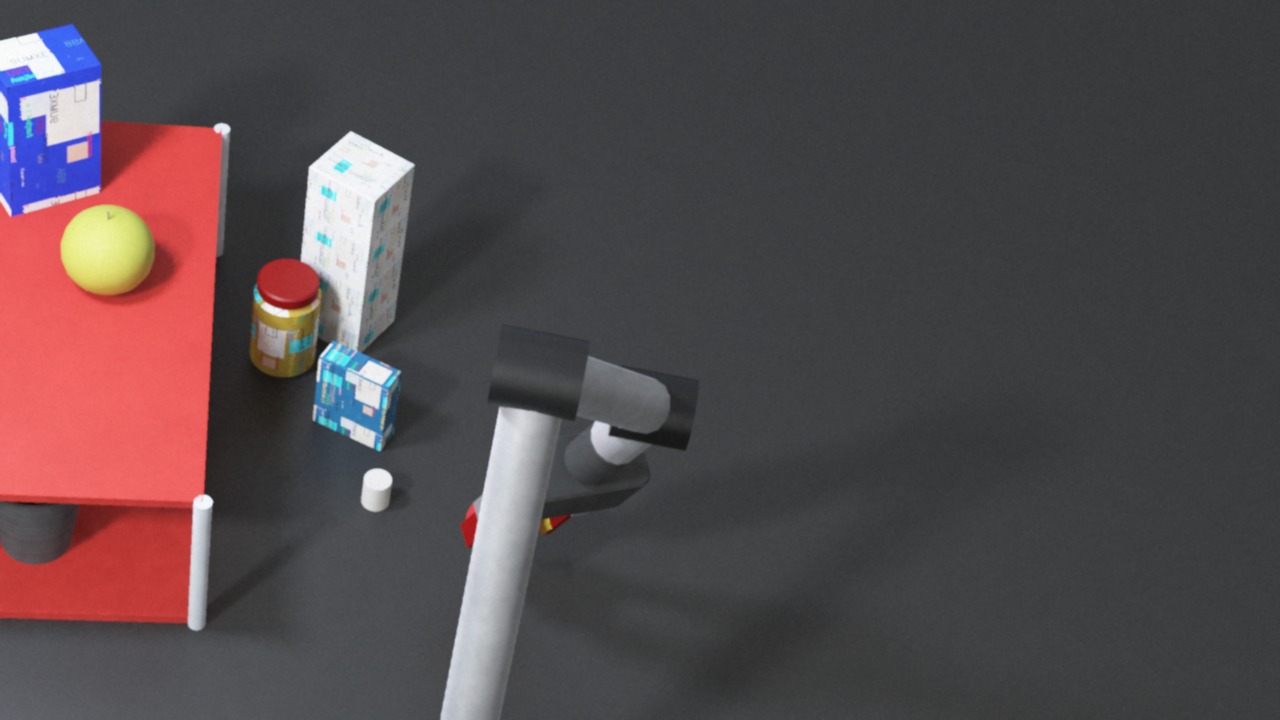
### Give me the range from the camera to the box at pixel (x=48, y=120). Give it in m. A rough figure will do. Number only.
2.1

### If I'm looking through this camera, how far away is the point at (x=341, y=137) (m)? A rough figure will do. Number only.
2.6

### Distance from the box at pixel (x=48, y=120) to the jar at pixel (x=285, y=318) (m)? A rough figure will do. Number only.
0.3

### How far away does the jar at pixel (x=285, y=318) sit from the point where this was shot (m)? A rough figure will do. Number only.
2.2

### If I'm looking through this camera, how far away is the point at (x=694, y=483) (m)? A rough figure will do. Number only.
2.3

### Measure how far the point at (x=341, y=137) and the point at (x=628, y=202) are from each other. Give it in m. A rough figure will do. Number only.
0.3

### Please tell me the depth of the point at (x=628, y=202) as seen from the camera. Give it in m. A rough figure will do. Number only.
2.6

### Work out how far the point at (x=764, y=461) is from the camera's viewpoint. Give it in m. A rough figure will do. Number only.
2.3

